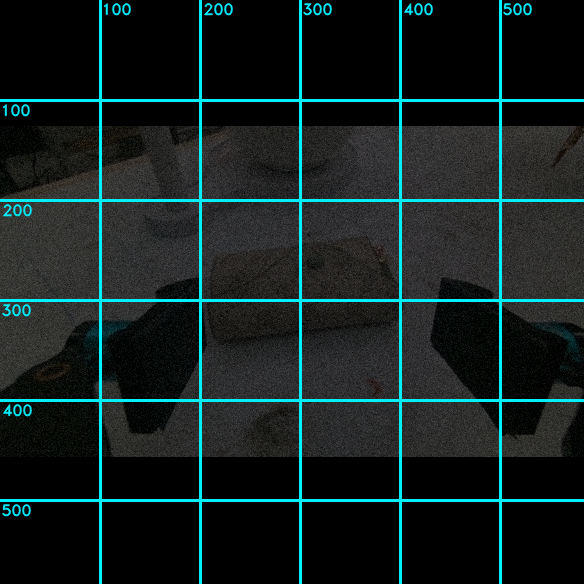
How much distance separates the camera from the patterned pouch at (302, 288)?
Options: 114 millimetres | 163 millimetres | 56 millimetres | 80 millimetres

163 millimetres

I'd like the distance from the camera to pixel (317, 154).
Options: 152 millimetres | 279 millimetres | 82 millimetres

279 millimetres

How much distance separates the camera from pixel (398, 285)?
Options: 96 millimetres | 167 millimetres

167 millimetres

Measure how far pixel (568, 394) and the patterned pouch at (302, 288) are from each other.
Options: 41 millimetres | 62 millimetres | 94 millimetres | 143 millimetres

143 millimetres

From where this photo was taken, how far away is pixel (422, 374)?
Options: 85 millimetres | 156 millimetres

156 millimetres

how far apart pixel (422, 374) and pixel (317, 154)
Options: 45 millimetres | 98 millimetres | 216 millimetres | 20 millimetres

216 millimetres

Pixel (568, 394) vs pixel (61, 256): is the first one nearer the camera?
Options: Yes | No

Yes

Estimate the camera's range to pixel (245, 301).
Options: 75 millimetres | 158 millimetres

158 millimetres

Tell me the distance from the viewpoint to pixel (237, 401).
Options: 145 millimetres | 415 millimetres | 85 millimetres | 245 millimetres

145 millimetres

